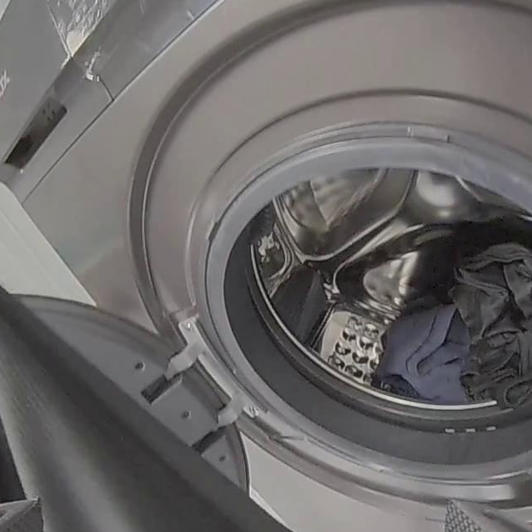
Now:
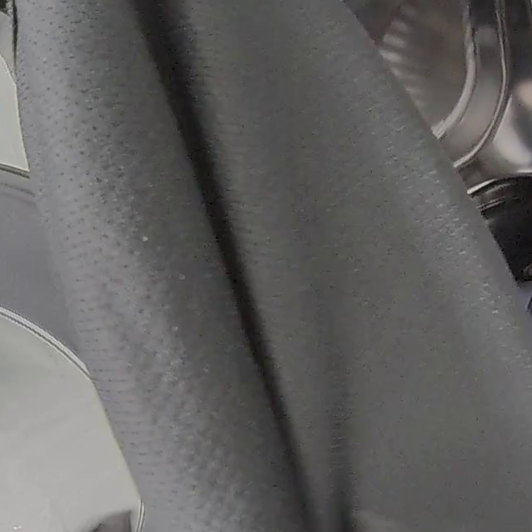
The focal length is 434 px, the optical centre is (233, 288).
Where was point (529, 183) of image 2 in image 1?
[447, 226]
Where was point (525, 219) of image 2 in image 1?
[445, 255]
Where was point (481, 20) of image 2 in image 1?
hidden
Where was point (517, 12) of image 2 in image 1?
hidden
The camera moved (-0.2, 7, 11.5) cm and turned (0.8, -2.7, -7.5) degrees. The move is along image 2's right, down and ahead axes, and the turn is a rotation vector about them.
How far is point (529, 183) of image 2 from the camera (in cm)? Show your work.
Match in image 1: (447, 226)
Lens distortion: too large to triangulate
Depth ≈ 37.3 cm
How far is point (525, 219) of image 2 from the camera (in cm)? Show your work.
Match in image 1: (445, 255)
Lens distortion: too large to triangulate
Depth ≈ 38.9 cm
